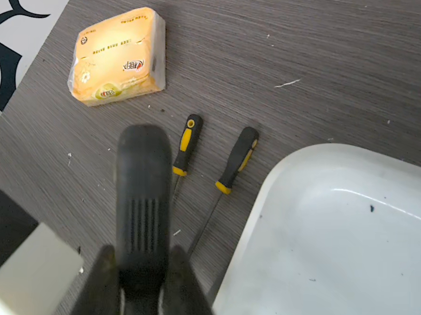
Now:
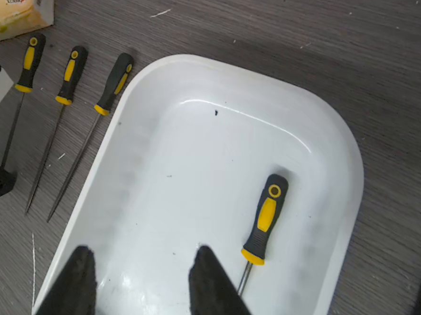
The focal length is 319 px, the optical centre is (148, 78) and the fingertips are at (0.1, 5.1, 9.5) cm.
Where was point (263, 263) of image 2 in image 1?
out of view
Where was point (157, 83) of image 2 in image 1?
[301, 175]
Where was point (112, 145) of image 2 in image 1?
[251, 243]
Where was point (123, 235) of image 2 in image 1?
out of view
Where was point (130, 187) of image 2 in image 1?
[262, 286]
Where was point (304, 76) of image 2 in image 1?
out of view
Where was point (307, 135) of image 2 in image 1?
out of view
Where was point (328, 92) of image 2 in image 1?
out of view
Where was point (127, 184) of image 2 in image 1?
[258, 283]
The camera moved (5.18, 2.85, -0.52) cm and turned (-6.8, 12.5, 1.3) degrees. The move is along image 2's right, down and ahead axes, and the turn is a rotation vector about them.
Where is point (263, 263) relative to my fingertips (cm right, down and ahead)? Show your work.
In image 1: out of view, so can't triangulate
Depth ≈ 22.9 cm
Right of the camera ≈ 8.3 cm
Down from the camera ≈ 12.4 cm
Offset = (right, down, depth) − fingertips = (8.3, 12.4, 22.9) − (0.1, 5.1, 9.5) = (8.2, 7.3, 13.4) cm
Would closing now pinch that exact spot? no
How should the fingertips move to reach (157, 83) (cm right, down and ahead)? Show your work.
In image 1: (301, 175)
Lens distortion: small
Corrected for the turn = (301, 175) rotated by (6.8, -12.5, -1.3) degrees = (221, 127)
Disparity in x = 221 − 157 = 64 px
Pixels from centre = 221 − 148 = 73 px
Depth = (focal length × move right − pixels from centre × move ahead) ÷ disparity = (319 × 5.18 − 73 × (-0.52)) ÷ 64 = (1652.42 − (-37.96)) ÷ 64 = 1690.38 ÷ 64 = 26.4 cm
Right of the camera = (x − centre x) × depth ÷ focal length = (157 − 148) × 26.4 ÷ 319 = 0.7 cm
Down from the camera = (y − centre y) × depth ÷ focal length = (83 − 78) × 26.4 ÷ 319 = 0.4 cm
Offset = (right, down, depth) − fingertips = (0.7, 0.4, 26.4) − (0.1, 5.1, 9.5) = (0.6, -4.7, 16.9) cm
Would closing now pinch that exact spot? no
